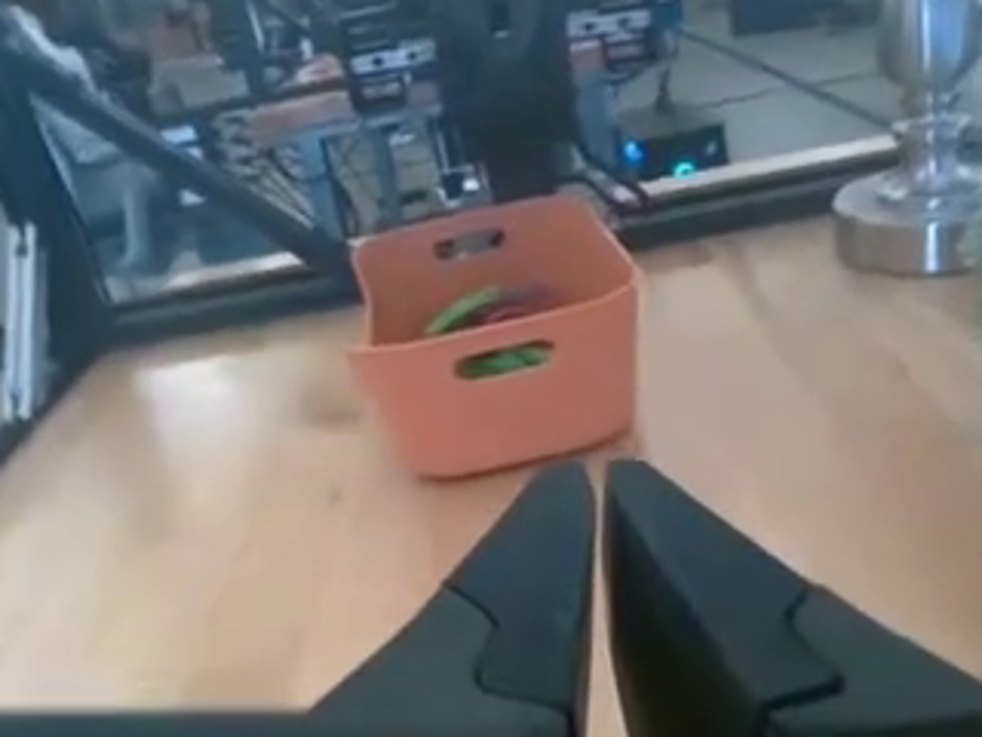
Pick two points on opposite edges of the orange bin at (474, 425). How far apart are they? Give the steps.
Real span ≈ 13.0 cm
Opposite edges: (354, 365), (637, 309)
Span in the image = √((637 - 354)² + (365 - 309)²) = 288 px
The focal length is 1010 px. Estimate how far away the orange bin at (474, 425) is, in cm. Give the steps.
Distance from the camera = focal length × real span / span in the image = 1010 × 13.0 / 288 = 45.6 cm
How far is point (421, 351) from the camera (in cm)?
44.6
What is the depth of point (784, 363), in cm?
53.6
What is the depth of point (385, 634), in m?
0.388
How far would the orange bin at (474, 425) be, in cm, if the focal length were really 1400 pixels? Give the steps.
Distance from the camera = focal length × real span / span in the image = 1400 × 13.0 / 288 = 63.2 cm
